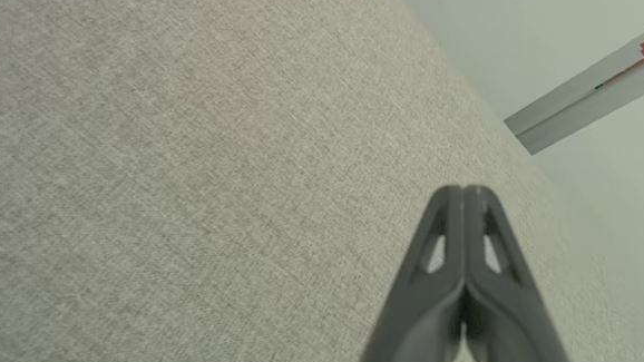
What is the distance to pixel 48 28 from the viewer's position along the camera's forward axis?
201 millimetres

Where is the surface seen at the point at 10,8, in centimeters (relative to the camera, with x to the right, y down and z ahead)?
(-9.8, -5.6, 19.7)

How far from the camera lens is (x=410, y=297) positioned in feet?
0.247

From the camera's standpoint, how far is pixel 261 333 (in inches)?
7.70

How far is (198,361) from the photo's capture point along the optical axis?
0.589 feet

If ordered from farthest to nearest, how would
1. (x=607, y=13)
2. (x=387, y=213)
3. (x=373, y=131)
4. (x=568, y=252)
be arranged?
(x=607, y=13), (x=568, y=252), (x=373, y=131), (x=387, y=213)

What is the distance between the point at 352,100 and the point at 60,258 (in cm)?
16.4

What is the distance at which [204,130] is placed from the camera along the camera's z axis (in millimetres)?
221

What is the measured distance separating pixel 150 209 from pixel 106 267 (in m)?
0.024

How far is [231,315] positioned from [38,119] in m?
0.084

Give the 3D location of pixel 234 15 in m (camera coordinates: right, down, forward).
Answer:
(-0.039, -0.077, 0.264)

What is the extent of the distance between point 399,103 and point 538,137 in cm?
52.0

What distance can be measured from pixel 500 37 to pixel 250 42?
0.537 metres

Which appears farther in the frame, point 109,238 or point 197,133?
point 197,133

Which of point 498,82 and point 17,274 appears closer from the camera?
point 17,274

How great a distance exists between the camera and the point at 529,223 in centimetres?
36.5

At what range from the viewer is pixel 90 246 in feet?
0.580

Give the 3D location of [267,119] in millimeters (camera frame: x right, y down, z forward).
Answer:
(-22, -27, 245)

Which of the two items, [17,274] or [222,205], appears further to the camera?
[222,205]

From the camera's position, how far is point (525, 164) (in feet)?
1.394

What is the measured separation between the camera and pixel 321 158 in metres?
0.254

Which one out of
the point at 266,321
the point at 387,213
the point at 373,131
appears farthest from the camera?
the point at 373,131

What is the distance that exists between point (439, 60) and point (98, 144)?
10.82 inches
